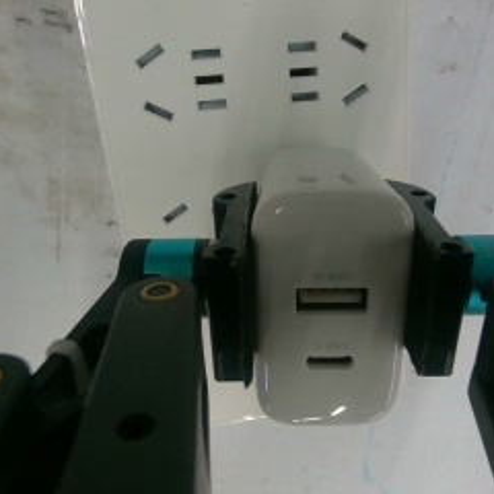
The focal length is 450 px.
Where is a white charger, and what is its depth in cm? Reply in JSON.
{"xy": [334, 221], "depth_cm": 7.0}
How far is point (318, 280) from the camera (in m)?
0.07
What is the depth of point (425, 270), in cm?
6.8
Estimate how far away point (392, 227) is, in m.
0.07
